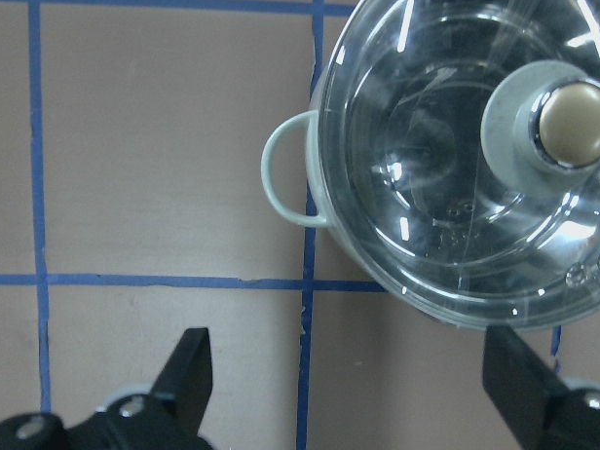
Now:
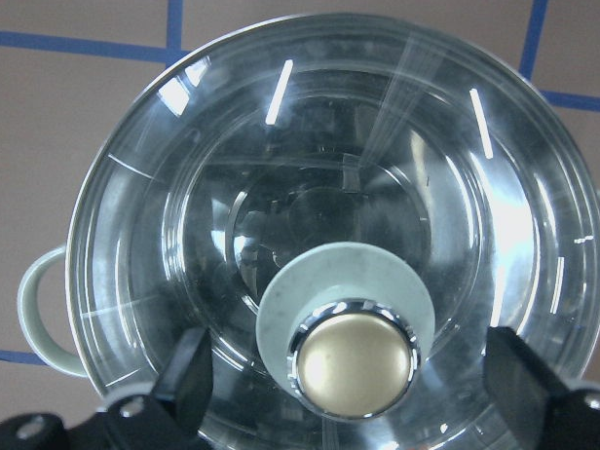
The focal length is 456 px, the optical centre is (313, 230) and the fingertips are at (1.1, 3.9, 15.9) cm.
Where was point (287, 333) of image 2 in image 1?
[508, 129]
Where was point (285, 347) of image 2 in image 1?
[510, 137]
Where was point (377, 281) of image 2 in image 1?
[566, 71]
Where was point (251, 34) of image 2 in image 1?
out of view
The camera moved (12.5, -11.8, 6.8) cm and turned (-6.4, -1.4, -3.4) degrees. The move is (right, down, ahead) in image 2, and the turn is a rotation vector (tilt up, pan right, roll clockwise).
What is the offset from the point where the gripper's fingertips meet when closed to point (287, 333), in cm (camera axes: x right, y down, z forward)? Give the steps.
In image 1: (508, 129)
Lens distortion: small
Corrected for the turn = (508, 129) rotated by (6.4, 1.4, 3.4) degrees = (535, 85)
Disparity in x = 535 - 287 = 248 px
Pixels from centre = 535 - 313 = 222 px
Depth = (focal length * move right - pixels from centre * move ahead) / disparity = (456 * 12.5 - 222 * 6.8) / 248 = (5700 - 1509.6) / 248 = 4190.4 / 248 = 16.9 cm
Right of the camera = (x - centre x) * depth / focal length = (287 - 313) * 16.9 / 456 = -1.0 cm
Down from the camera = (y - centre y) * depth / focal length = (333 - 230) * 16.9 / 456 = 3.8 cm
Offset = (right, down, depth) - fingertips = (-1.0, 3.8, 16.9) - (1.1, 3.9, 15.9) = (-2.1, -0.1, 1.0) cm
Between the fingers? maybe
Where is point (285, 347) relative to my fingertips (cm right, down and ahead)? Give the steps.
In image 1: (510, 137)
Lens distortion: small
Corrected for the turn = (510, 137) rotated by (6.4, 1.4, 3.4) degrees = (536, 94)
Disparity in y = 94 - 347 = -253 px
Pixels from centre = 94 - 230 = -136 px
Depth = (focal length * move down - pixels from centre * move ahead) / disparity = (456 * (-11.8) - (-136) * 6.8) / (-253) = (-5380.8 - (-924.8)) / (-253) = -4456 / (-253) = 17.6 cm
Right of the camera = (x - centre x) * depth / focal length = (285 - 313) * 17.6 / 456 = -1.1 cm
Down from the camera = (y - centre y) * depth / focal length = (347 - 230) * 17.6 / 456 = 4.5 cm
Offset = (right, down, depth) - fingertips = (-1.1, 4.5, 17.6) - (1.1, 3.9, 15.9) = (-2.2, 0.6, 1.7) cm
Between the fingers? maybe
